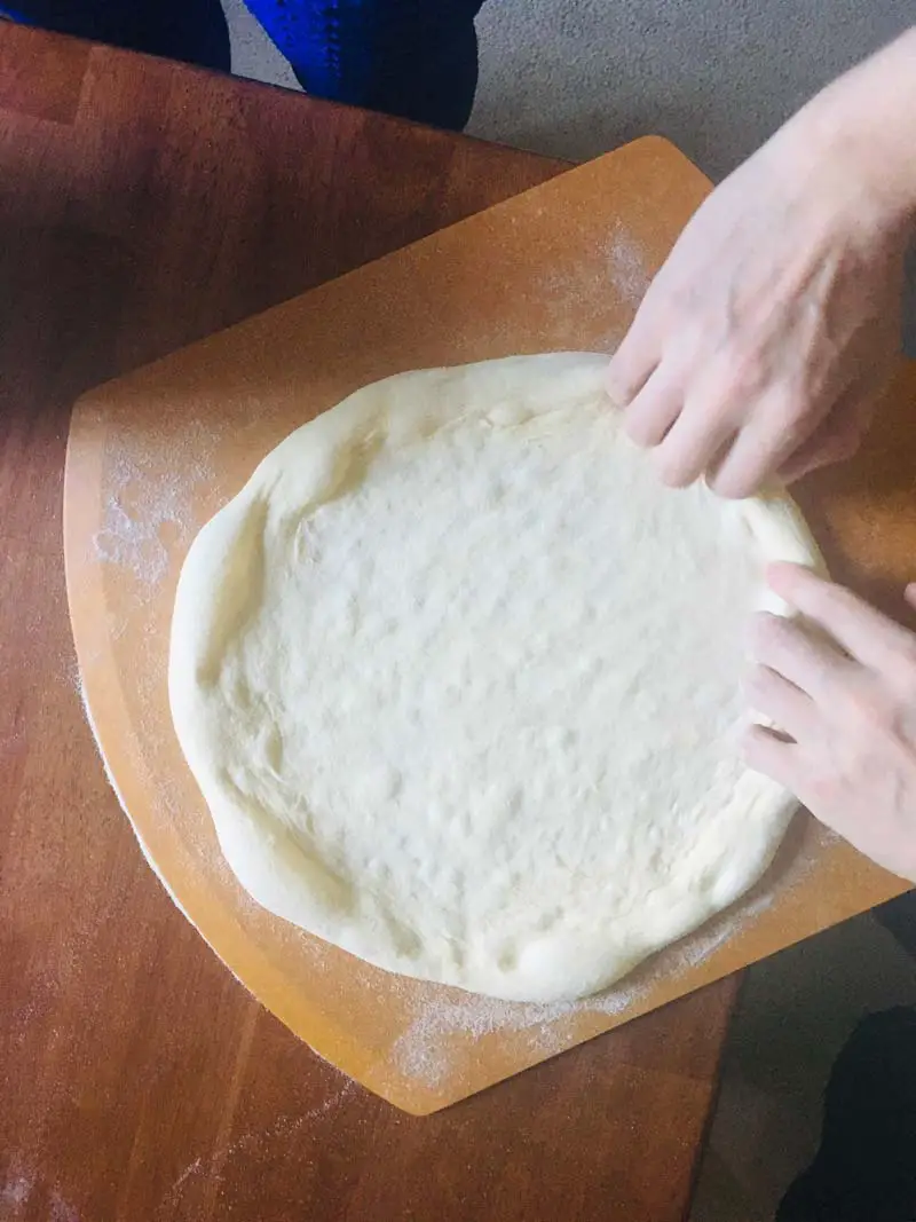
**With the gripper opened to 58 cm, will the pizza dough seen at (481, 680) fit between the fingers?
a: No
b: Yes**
b

